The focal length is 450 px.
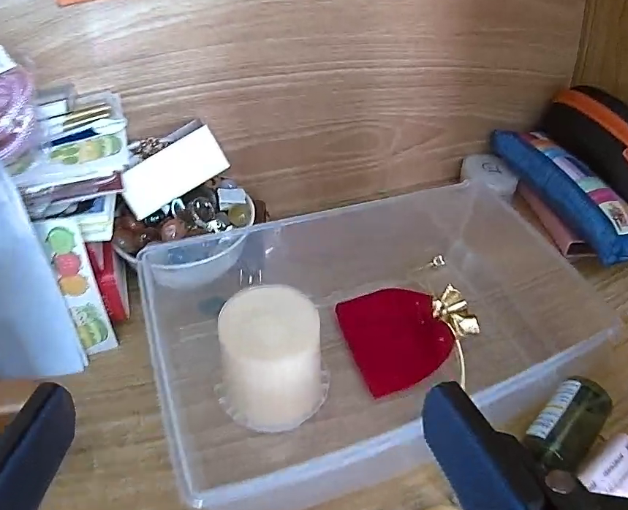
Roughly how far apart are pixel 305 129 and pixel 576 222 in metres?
0.262

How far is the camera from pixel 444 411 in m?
0.101

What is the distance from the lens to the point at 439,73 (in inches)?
15.45

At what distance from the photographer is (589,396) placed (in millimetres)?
219

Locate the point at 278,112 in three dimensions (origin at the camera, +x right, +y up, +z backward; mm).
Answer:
(-28, 118, -358)

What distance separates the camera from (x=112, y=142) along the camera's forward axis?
0.782 feet

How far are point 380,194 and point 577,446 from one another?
1.016ft

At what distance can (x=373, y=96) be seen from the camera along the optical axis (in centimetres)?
38.3

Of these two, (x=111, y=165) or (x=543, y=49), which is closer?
(x=111, y=165)

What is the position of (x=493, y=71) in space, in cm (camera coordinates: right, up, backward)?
(19.1, 18.7, -41.2)

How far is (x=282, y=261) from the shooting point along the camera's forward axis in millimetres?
307

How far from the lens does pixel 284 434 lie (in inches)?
9.84

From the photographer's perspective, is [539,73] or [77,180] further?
[539,73]

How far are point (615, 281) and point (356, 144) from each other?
0.951ft

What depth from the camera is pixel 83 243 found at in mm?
242

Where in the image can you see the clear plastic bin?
(528, 374)

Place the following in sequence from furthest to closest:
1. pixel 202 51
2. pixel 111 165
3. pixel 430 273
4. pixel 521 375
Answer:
pixel 430 273 > pixel 202 51 > pixel 111 165 > pixel 521 375

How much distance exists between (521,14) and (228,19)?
0.299 metres
